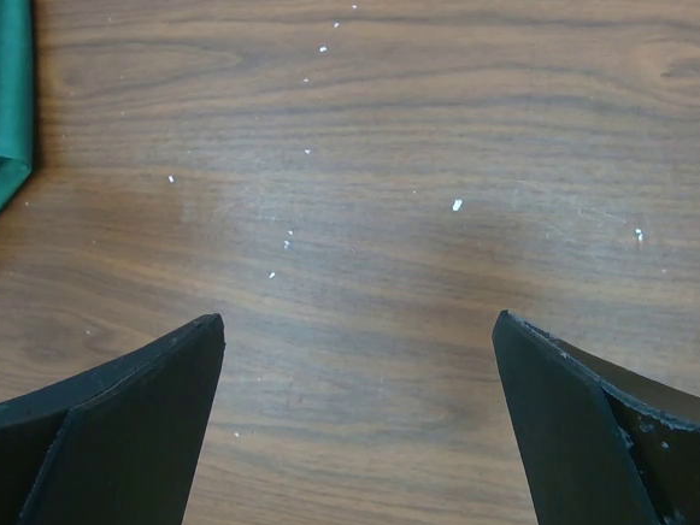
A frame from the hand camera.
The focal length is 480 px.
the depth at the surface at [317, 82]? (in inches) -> 10.1 inches
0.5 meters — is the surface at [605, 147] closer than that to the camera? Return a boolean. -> true
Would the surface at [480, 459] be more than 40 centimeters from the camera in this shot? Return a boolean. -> false
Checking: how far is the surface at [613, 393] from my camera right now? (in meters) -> 0.083 meters
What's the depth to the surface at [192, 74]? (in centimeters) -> 27.6 centimeters
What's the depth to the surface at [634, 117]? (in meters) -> 0.216 meters
